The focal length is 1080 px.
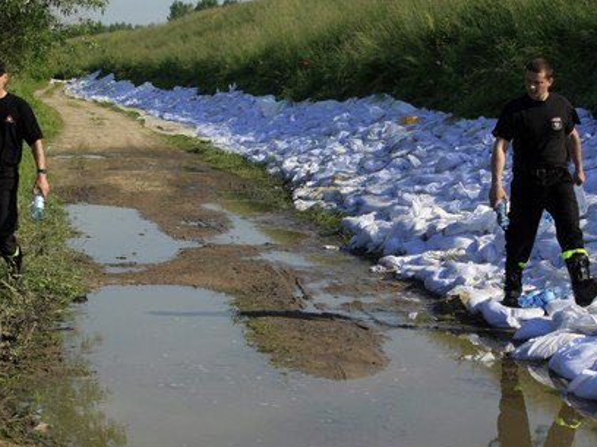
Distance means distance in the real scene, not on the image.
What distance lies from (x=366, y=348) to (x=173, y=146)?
45.3ft

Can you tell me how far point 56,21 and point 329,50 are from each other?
9.04m

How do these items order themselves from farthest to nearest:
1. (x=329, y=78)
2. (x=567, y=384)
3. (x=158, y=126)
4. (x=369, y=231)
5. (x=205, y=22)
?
(x=205, y=22), (x=158, y=126), (x=329, y=78), (x=369, y=231), (x=567, y=384)

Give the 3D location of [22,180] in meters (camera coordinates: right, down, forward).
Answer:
(-2.92, -0.46, 11.50)

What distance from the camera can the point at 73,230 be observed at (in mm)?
10433

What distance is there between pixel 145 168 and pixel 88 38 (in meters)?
2.45

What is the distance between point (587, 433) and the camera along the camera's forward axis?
17.3ft

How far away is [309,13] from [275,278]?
21.1m

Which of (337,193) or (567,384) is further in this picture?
(337,193)

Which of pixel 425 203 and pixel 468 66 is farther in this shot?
pixel 468 66

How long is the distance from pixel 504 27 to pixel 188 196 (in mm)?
5621

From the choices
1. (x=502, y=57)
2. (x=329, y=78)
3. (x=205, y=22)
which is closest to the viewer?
(x=502, y=57)

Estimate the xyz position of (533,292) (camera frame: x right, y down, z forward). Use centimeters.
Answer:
(165, 49, 755)

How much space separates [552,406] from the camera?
5.68 meters

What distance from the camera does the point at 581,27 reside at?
1355 centimetres

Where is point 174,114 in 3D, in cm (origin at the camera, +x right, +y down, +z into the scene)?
(-343, -302, 3008)

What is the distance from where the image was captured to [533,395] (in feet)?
19.2

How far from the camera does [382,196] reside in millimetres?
11784

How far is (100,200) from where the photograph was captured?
1281 centimetres

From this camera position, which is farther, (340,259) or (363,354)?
(340,259)

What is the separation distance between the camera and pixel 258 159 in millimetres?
17460

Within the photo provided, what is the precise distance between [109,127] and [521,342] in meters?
17.6

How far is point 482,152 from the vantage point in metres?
12.2
